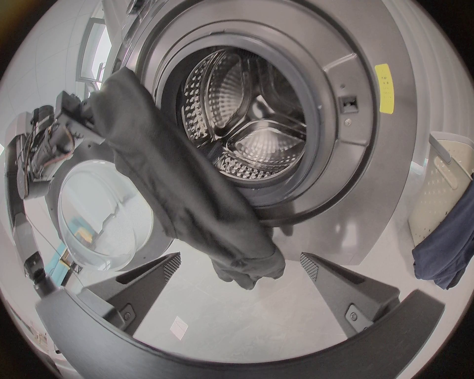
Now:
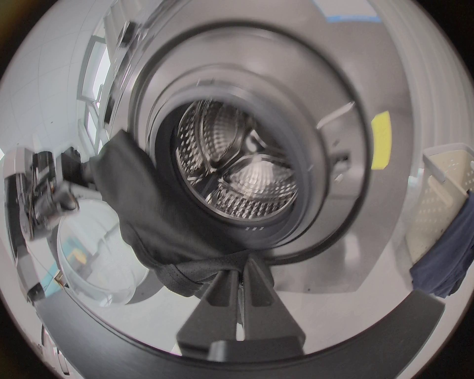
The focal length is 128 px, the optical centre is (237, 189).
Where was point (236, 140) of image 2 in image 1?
[242, 105]
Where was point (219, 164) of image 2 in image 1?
[223, 132]
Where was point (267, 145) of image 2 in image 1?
[274, 111]
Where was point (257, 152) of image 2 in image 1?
[263, 118]
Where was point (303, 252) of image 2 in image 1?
[310, 209]
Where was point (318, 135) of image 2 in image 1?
[325, 77]
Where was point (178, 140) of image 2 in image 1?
[184, 97]
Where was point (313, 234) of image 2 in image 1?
[322, 186]
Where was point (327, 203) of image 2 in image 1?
[336, 149]
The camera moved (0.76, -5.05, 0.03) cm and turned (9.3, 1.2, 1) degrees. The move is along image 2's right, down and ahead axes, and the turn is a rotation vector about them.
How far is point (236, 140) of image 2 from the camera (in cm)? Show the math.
Same point in image 1: (242, 105)
Lens distortion: too large to triangulate
Depth ≈ 44.8 cm
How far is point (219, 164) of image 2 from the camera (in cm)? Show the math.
Same point in image 1: (223, 132)
Lens distortion: small
Corrected for the turn = (223, 132) rotated by (-9.3, -1.2, -1) degrees = (220, 156)
Parallax in y = 156 - 164 = -8 px, too small to triangulate
Depth ≈ 55.0 cm
